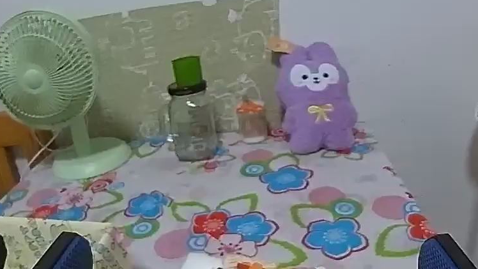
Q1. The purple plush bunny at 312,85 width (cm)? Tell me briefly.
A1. Maybe 12.2 centimetres.

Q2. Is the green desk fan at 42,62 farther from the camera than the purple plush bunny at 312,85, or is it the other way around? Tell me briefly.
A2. It would be the purple plush bunny.

